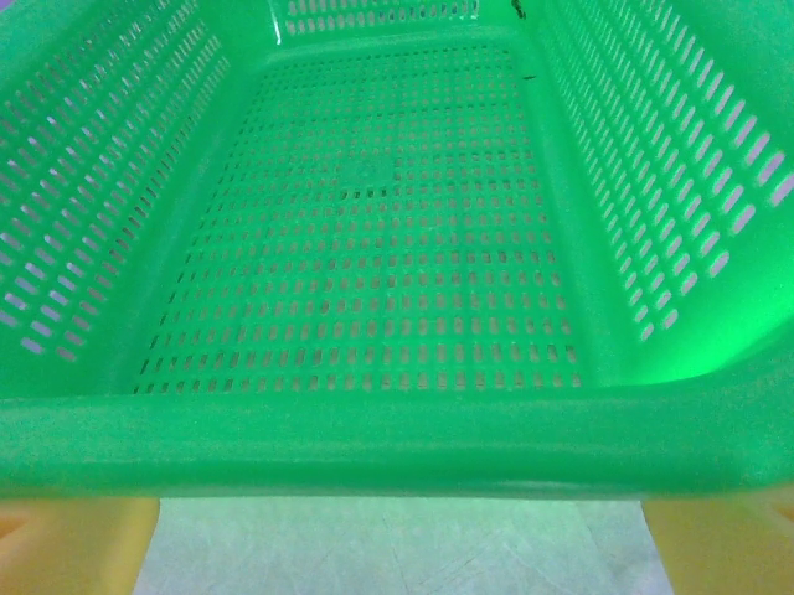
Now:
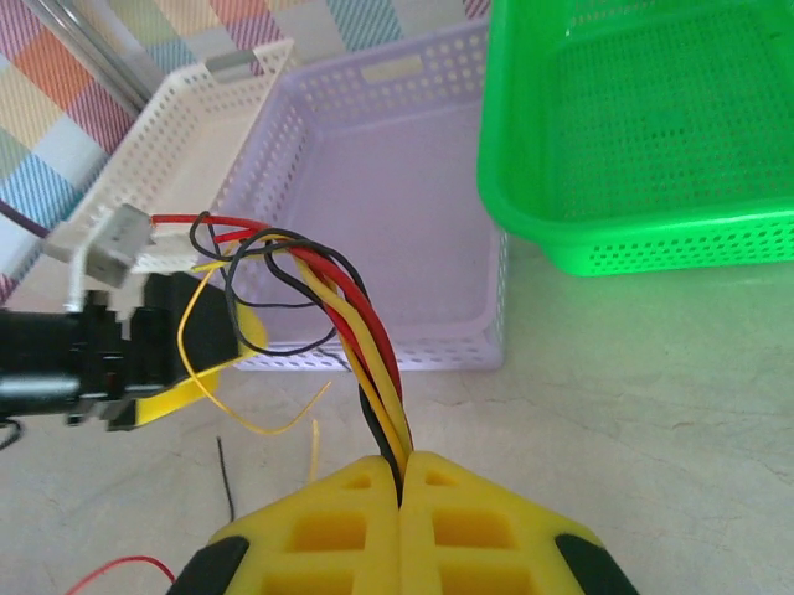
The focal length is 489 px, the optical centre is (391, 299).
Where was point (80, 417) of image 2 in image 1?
out of view
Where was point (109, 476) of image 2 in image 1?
out of view
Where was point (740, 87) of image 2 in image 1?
[476, 136]
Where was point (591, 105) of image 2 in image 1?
[277, 141]
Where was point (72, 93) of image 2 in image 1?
out of view
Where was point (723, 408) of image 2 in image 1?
out of view
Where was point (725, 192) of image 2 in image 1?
[416, 305]
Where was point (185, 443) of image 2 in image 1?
out of view
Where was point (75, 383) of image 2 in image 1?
out of view
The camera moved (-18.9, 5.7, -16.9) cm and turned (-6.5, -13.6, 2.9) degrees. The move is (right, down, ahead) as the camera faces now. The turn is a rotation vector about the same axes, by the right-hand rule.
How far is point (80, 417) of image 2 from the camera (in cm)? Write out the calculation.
In image 1: out of view, so can't triangulate
Depth ≈ 27.0 cm
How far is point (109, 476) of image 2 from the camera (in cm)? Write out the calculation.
In image 1: out of view, so can't triangulate
Depth ≈ 42.8 cm
